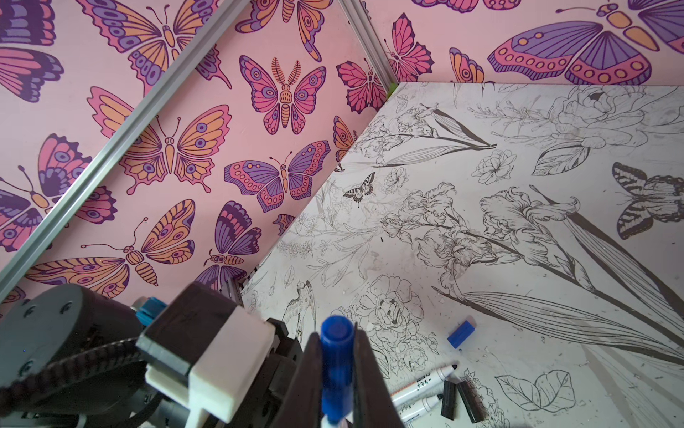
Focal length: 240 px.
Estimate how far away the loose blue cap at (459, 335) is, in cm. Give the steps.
Physical size ≈ 3.5 cm
Edges: (451, 344), (471, 324)
Apparent size = √((471 - 451)² + (344 - 324)²) = 28 px
Distance = focal length · physical size / apparent size = 240 · 3.5 / 28 = 30.0 cm
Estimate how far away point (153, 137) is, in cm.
50.5
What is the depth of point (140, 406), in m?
0.17
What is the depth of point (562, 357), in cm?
24.9
